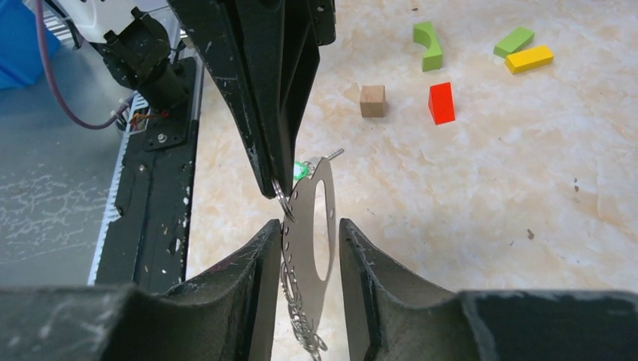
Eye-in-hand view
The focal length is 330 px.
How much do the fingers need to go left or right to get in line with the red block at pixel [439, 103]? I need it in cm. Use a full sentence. The off-center distance of the red block at pixel [439, 103] from the gripper centerline is 15.5 cm right.
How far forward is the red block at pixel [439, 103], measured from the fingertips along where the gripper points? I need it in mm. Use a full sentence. Ignoring sideways offset, the red block at pixel [439, 103] is ahead of the fingertips along the gripper's axis by 256 mm.
